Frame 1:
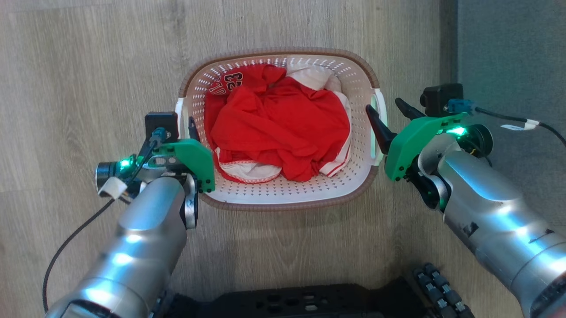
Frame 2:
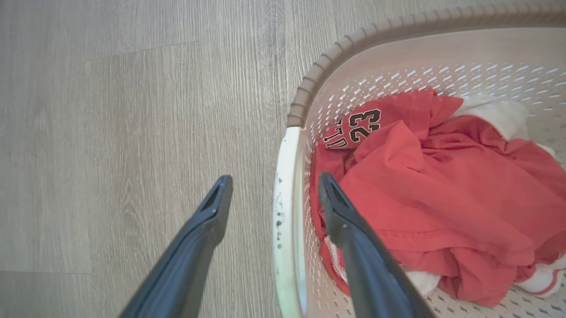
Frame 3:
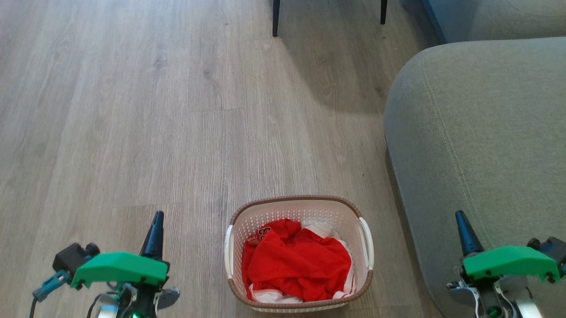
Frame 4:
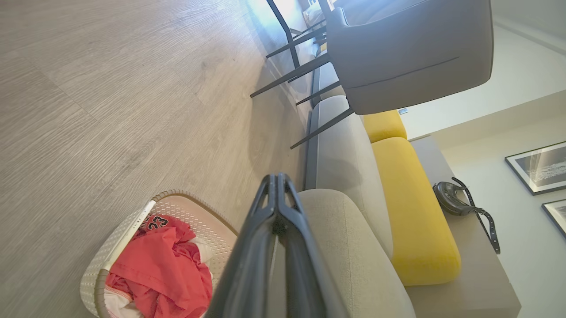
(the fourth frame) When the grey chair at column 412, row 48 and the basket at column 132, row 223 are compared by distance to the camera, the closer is the basket.
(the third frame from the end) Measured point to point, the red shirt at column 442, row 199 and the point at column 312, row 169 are 11.5 cm apart.
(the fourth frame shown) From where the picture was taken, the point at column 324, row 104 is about 171.6 cm away.
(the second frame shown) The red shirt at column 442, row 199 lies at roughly 17.1 cm from the camera.
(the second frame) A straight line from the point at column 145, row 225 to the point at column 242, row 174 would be 15.2 cm long.
